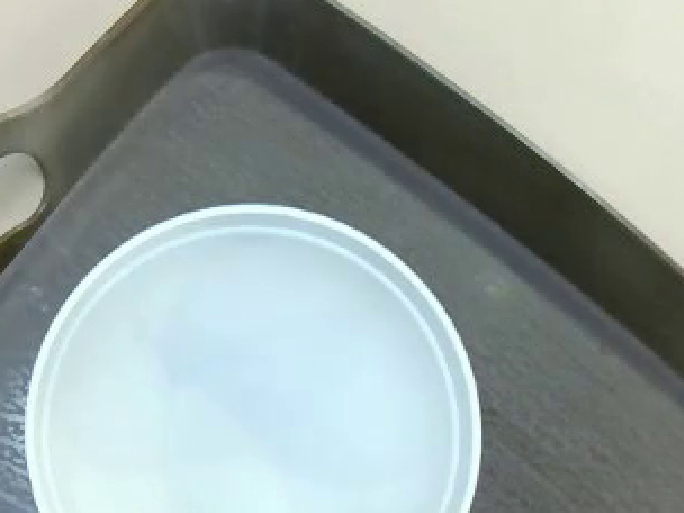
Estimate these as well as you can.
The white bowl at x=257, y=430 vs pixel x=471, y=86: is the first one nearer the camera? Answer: Yep
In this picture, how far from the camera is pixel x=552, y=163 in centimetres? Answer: 26.5 cm
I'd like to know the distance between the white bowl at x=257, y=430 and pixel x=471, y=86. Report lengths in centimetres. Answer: 15.5 cm
